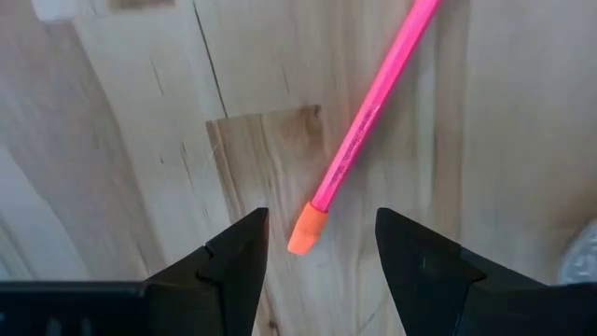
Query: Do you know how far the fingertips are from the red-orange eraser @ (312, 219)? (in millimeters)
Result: From the fingertips, the distance to the red-orange eraser @ (312, 219) comes to 25 millimetres.
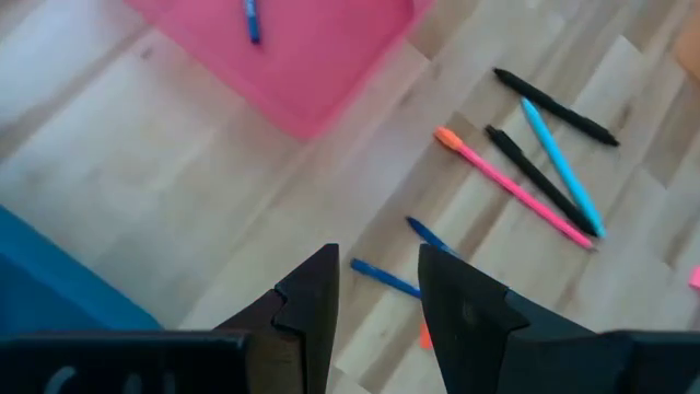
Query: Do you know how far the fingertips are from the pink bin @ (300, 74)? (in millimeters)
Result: From the fingertips, the distance to the pink bin @ (300, 74) comes to 219 millimetres.
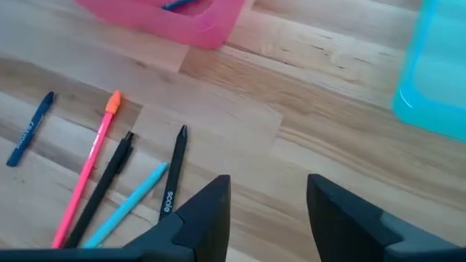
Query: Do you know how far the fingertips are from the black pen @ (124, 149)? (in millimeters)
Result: From the fingertips, the distance to the black pen @ (124, 149) comes to 222 millimetres.
